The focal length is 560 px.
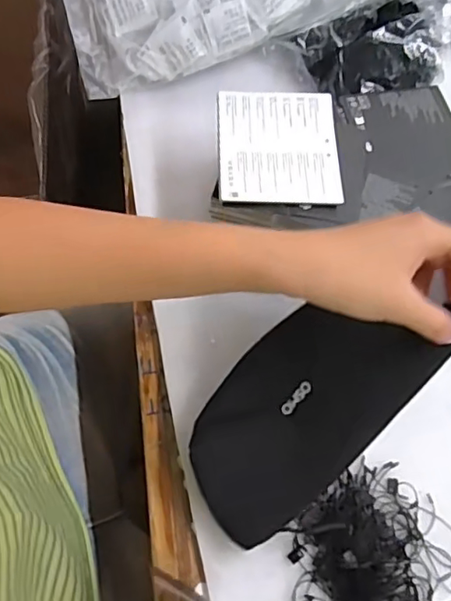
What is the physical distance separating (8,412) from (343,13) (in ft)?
1.551

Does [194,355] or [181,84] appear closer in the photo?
[194,355]

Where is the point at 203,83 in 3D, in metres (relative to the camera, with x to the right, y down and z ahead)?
(-0.023, -0.207, 0.517)

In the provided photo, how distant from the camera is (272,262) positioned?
31.2cm

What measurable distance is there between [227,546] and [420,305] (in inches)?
8.15

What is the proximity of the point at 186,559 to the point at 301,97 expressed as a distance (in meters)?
0.352

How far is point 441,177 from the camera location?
0.469m

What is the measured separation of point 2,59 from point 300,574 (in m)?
0.923

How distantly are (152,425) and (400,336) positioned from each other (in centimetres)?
18.7

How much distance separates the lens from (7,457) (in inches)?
16.08

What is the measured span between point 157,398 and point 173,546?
0.101m

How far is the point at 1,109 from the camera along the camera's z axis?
1.012 meters

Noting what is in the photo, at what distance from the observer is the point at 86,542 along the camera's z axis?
431 mm

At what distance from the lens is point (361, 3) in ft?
1.755

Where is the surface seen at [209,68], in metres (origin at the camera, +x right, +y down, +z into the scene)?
(-0.018, -0.222, 0.517)

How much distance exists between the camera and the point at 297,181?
421 mm

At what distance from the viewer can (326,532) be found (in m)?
0.394

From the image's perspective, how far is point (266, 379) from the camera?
390mm

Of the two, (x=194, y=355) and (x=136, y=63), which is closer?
(x=194, y=355)

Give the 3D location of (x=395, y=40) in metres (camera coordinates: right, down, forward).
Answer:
(0.148, -0.235, 0.501)
